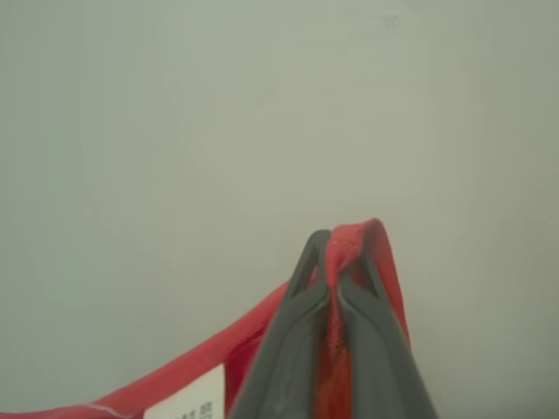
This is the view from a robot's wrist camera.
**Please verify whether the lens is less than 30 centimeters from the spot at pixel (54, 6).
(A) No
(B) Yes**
A

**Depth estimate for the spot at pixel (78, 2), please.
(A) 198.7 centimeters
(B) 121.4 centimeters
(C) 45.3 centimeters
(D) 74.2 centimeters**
C

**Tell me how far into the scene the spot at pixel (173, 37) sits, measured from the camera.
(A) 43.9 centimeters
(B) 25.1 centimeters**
A

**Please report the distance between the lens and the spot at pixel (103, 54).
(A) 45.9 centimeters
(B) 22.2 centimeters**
A

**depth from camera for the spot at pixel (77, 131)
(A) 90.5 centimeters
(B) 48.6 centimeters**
B

